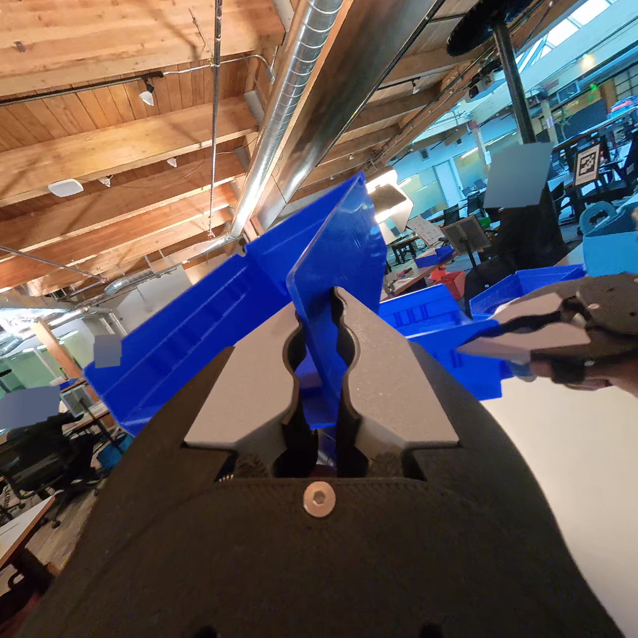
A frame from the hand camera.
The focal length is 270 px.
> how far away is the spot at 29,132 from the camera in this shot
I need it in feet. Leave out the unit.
8.1
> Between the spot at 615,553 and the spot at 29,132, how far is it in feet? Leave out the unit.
13.7
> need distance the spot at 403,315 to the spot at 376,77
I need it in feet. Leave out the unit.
8.5
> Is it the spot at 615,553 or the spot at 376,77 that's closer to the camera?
spot at 615,553
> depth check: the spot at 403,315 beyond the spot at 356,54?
no
